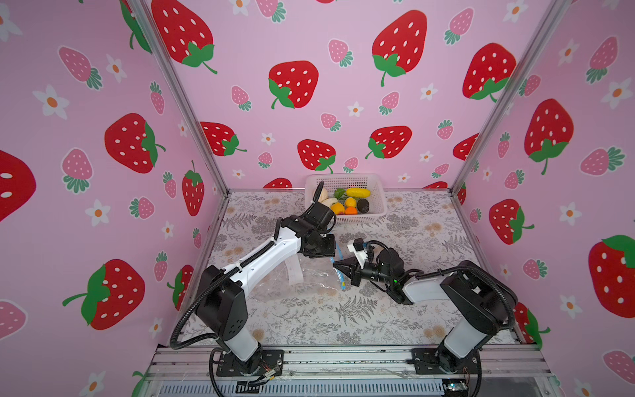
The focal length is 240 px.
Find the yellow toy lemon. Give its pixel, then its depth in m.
(350, 202), 1.136 m
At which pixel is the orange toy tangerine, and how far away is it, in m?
(350, 210), 1.108 m
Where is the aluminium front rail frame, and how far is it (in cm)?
(517, 370), 74.2 cm
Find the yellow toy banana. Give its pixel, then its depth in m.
(355, 192), 1.168 m
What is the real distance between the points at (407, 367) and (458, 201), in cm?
85.5
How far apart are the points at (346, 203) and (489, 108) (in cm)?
68.4
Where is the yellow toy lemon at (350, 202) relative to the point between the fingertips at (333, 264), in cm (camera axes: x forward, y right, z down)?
30.7, 8.8, -22.5
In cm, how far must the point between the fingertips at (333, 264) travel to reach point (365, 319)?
22.9
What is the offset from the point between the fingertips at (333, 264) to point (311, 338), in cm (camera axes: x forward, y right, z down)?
-2.1, -7.5, 24.4
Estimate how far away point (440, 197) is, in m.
1.218
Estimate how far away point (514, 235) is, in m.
0.886
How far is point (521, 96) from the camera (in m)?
0.852
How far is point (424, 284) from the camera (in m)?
0.607
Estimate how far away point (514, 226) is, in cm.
87.9
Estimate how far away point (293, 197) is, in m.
1.216
